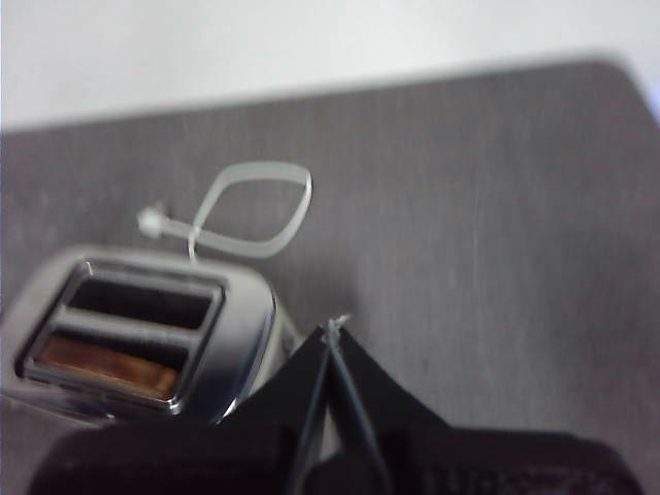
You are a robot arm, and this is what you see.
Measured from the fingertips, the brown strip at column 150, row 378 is 29.2 centimetres away.
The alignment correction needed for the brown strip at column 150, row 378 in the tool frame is 14.9 centimetres left and 16.1 centimetres down.
